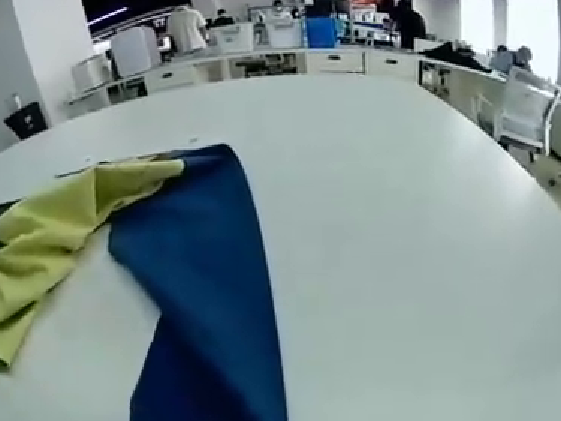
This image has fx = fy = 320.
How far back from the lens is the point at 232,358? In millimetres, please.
Approx. 146mm.

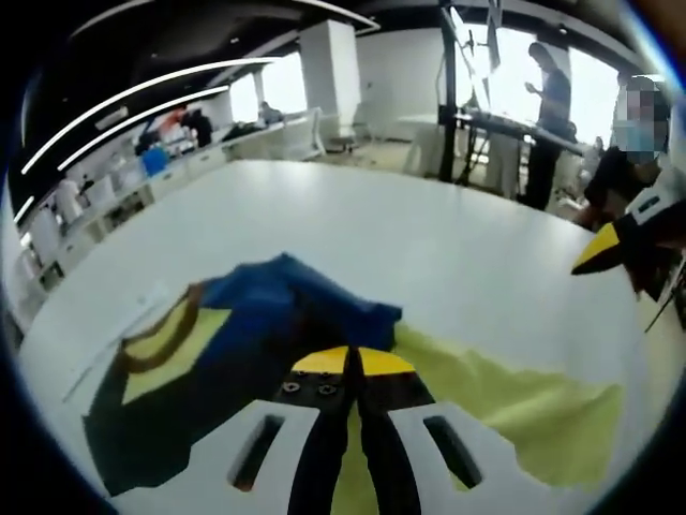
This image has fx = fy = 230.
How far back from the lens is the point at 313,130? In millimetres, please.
Approx. 2060mm.

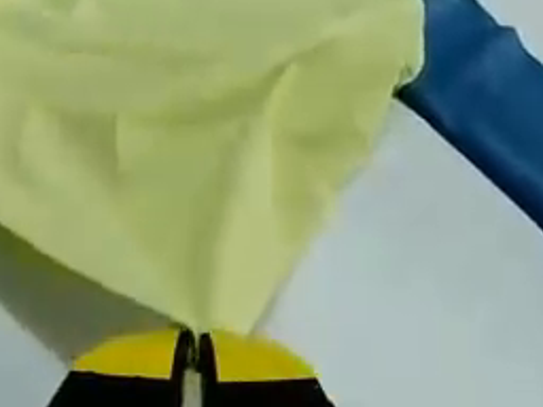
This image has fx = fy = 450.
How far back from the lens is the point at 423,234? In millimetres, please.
Approx. 209mm.

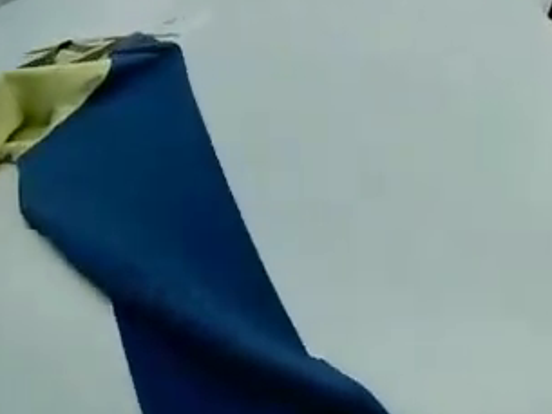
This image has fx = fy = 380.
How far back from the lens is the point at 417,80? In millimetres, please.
Approx. 273mm.

